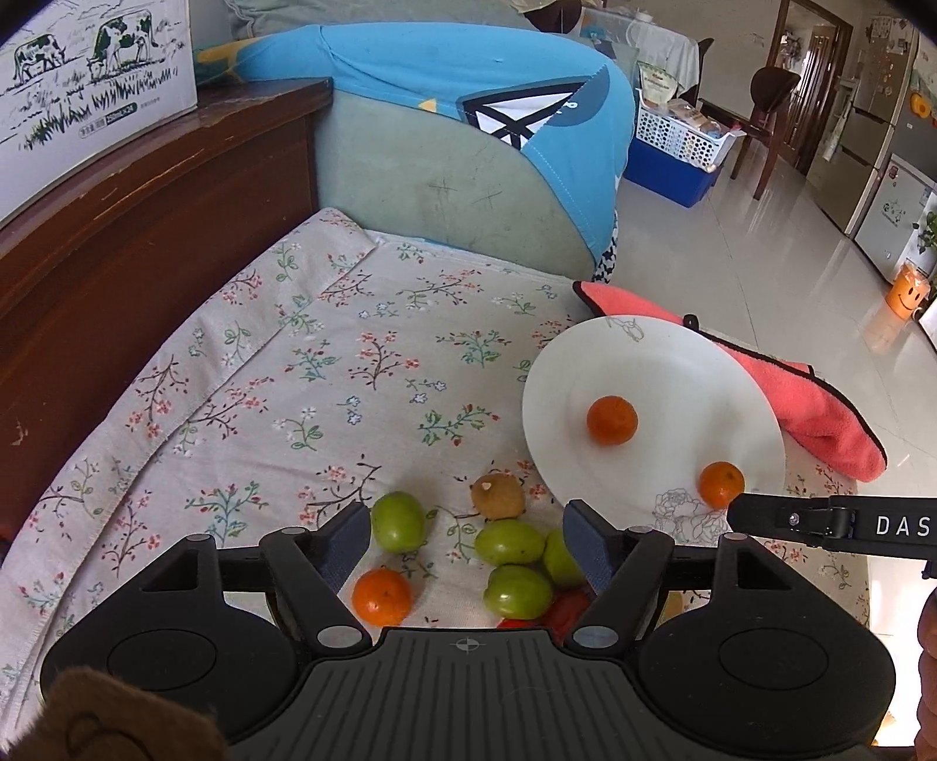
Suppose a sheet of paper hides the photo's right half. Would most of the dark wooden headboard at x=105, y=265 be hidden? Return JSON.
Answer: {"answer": "no"}
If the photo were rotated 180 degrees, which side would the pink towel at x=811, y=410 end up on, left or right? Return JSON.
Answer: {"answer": "left"}
